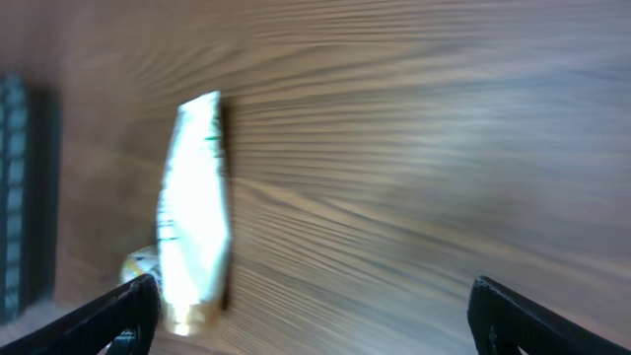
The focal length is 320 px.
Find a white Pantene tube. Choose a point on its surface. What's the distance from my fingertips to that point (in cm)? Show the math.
Where the fingertips would meet: pixel (311, 293), depth ≈ 9.5 cm
White Pantene tube: pixel (193, 236), depth ≈ 28.1 cm
Forward = object depth − fingertip depth = 28.1 − 9.5 = 18.6 cm
Right of the fingertips ≈ -10.5 cm
Down from the fingertips ≈ 1.8 cm
Straight-line distance = √(forward² + right² + down²) = √(18.6² + (-10.5)² + 1.8²) = 21.4 cm
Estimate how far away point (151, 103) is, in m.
0.359
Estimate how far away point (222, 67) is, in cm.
30.7
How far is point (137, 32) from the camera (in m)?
0.369
